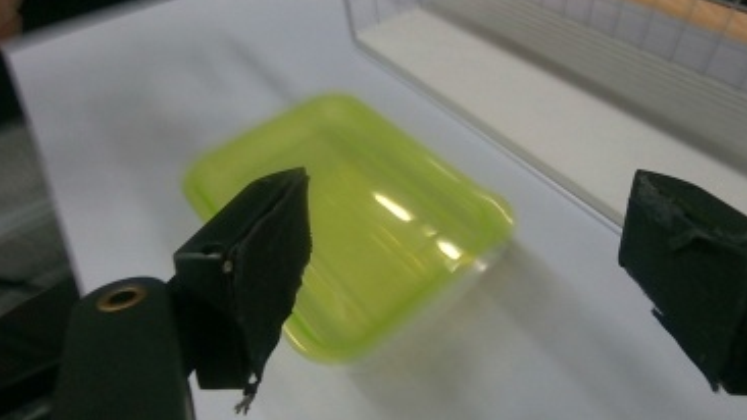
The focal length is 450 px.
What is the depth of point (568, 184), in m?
0.270
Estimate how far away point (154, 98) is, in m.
0.368
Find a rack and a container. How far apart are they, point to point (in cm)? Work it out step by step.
Rack: pixel (643, 25), depth ≈ 38.6 cm
Container: pixel (347, 213), depth ≈ 27.5 cm
Offset across the image ≈ 28.5 cm
Depth offset = 38.6 - 27.5 = 11.1 cm
Distance = √(offset across the image² + depth offset²) = √(28.5² + 11.1²) = 30.6 cm
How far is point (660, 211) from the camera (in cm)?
8.3
